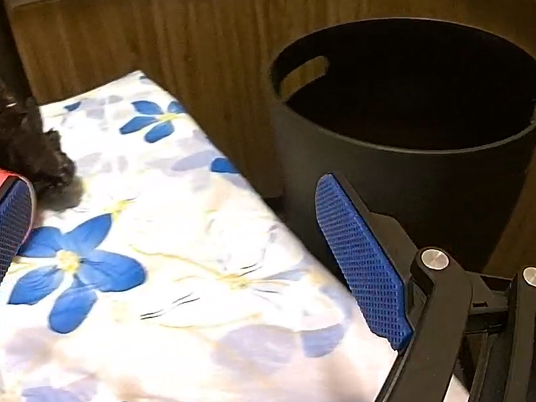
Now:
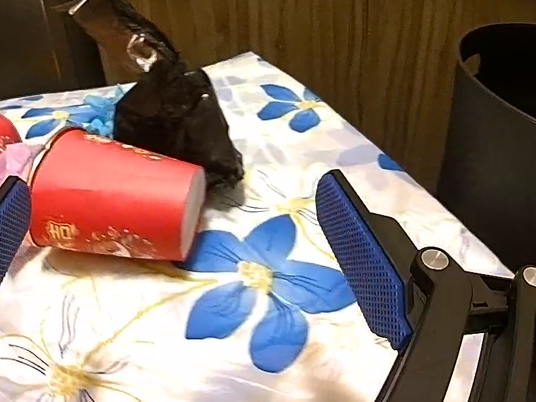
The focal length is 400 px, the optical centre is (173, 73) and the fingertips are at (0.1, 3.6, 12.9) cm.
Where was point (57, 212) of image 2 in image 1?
out of view
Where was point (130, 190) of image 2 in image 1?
out of view
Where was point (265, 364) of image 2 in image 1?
[57, 326]
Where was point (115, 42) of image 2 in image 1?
out of view
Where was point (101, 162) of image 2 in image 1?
out of view
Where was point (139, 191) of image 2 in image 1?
out of view
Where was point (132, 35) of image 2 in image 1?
out of view
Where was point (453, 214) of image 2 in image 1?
[272, 212]
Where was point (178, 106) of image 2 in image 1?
[8, 130]
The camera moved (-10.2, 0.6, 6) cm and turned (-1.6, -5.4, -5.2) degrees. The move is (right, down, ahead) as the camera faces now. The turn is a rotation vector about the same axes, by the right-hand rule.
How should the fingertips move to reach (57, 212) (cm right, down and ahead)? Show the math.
In image 1: out of view, so can't triangulate
Estimated depth ≈ 18.6 cm
Right of the camera ≈ -5.8 cm
Down from the camera ≈ 7.0 cm
From the fingertips = (right, down, depth) - fingertips = (-5.8, 7.0, 18.6) - (0.1, 3.6, 12.9) = (-5.9, 3.4, 5.7) cm
If I closed now, would that point be between the fingertips? no
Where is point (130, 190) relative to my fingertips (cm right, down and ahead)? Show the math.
In image 1: out of view, so can't triangulate
Estimated depth ≈ 18.6 cm
Right of the camera ≈ -2.1 cm
Down from the camera ≈ 5.6 cm
From the fingertips = (right, down, depth) - fingertips = (-2.1, 5.6, 18.6) - (0.1, 3.6, 12.9) = (-2.2, 2.0, 5.7) cm
If I closed now, would that point be between the fingertips? no
